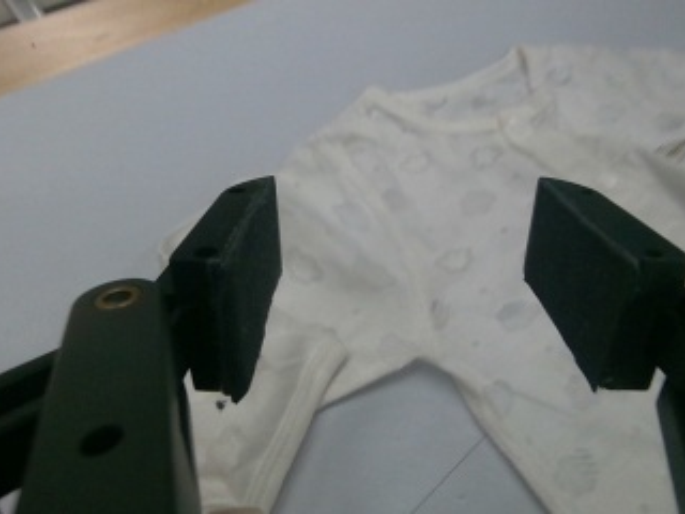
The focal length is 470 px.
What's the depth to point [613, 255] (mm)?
80mm
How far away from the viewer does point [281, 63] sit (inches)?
11.6in
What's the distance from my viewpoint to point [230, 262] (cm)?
8.1cm
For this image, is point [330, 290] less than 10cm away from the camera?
nope
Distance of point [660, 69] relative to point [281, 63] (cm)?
25.3cm
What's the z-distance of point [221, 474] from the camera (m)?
0.169m
